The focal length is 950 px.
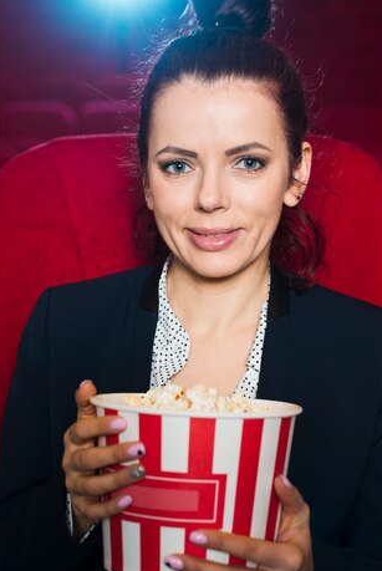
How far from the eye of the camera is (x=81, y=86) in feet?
17.0

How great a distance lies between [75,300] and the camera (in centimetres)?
91

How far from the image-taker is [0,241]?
973mm

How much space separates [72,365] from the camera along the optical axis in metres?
0.88

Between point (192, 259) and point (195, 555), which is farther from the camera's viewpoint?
point (192, 259)

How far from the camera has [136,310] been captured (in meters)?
0.91

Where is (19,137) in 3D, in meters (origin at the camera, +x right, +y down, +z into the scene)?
(-0.70, -0.60, 3.89)

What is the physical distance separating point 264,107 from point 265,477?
1.22 feet

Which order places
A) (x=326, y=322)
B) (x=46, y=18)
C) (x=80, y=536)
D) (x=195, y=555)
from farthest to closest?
1. (x=46, y=18)
2. (x=326, y=322)
3. (x=80, y=536)
4. (x=195, y=555)

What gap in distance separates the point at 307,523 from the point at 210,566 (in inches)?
3.7

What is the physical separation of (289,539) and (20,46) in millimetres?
6513

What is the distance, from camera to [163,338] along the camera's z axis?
2.94 feet

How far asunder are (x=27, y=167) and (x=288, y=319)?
33 cm

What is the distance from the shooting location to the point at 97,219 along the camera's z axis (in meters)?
1.02

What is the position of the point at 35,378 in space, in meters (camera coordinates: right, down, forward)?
(-0.14, 0.09, 0.88)

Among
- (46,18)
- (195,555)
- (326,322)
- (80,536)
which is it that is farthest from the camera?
(46,18)

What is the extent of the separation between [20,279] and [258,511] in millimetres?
444

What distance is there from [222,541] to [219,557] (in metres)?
0.02

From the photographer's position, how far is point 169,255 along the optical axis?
0.97m

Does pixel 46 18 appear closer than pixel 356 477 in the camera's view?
No

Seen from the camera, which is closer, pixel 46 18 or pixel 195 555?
pixel 195 555

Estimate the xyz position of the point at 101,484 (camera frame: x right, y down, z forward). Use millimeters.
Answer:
(-57, 128, 615)

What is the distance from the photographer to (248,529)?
614mm
